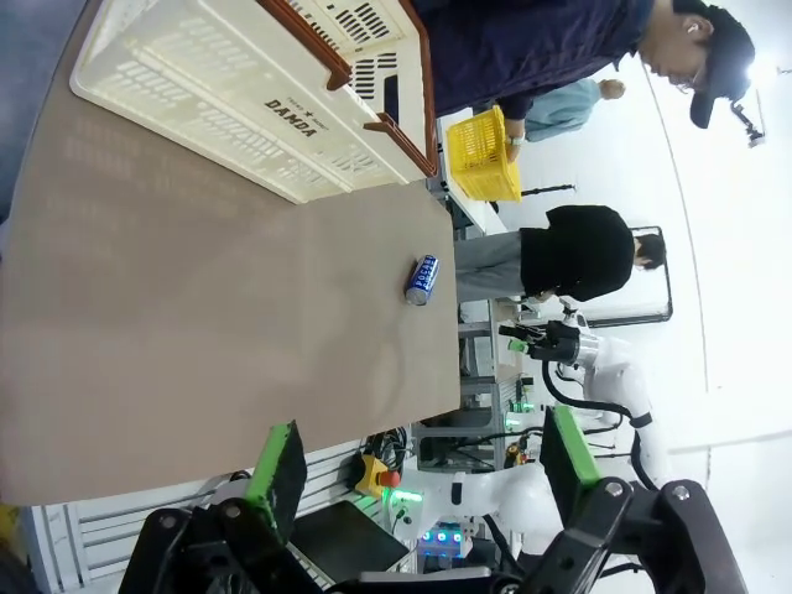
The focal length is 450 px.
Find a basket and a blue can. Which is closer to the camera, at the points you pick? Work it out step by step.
Basket: at (483, 172), depth ~ 146.5 cm
Blue can: at (425, 275), depth ~ 99.7 cm
Compare the depths: 99.7 < 146.5
Answer: blue can
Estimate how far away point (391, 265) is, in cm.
91.7
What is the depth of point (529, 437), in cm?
305.5
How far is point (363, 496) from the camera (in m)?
0.98
